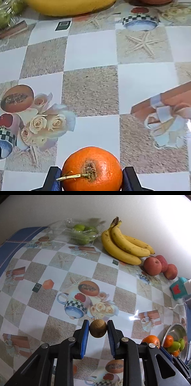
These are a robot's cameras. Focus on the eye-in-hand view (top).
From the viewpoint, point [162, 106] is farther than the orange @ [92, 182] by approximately 10.1 cm.
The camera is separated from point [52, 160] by 19.9 cm.
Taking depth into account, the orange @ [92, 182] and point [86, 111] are 12.2 cm apart.
